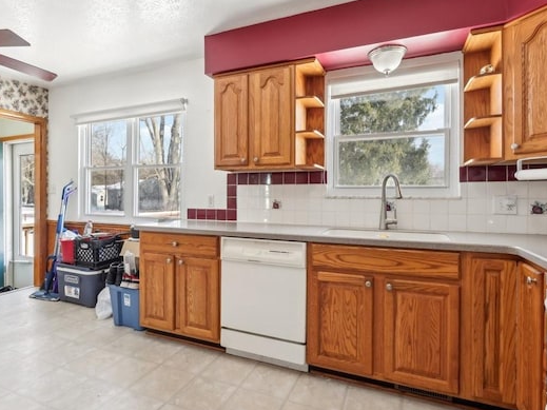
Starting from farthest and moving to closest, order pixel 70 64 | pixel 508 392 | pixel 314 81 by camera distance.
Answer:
pixel 70 64 > pixel 314 81 > pixel 508 392

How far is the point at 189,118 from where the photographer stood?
3.13 metres

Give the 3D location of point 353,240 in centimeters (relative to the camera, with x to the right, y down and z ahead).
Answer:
(47, 21, 192)

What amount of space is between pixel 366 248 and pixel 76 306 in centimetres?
302

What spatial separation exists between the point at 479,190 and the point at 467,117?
1.66 feet

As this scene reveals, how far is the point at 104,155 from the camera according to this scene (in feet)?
12.2

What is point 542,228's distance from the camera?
2.11 meters

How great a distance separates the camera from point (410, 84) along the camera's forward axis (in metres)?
2.42

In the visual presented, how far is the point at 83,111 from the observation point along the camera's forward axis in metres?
3.69

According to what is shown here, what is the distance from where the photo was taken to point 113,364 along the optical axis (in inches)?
83.2

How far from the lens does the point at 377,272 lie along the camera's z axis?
1885 millimetres

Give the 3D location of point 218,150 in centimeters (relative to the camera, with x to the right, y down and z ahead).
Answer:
(-46, -46, 258)

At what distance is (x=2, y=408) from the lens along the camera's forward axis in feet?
5.38

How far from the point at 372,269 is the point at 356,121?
1.30m

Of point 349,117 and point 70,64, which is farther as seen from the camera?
point 70,64

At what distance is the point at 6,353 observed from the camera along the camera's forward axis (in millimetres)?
2193

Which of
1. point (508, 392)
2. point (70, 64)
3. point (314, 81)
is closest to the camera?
point (508, 392)

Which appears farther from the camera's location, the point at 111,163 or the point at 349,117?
the point at 111,163

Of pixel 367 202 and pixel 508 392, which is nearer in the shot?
pixel 508 392

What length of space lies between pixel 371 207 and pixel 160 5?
2.15 metres

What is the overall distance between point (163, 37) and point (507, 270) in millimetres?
2937

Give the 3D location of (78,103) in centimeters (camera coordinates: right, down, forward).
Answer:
(-240, -124, 372)

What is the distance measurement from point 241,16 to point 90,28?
125cm
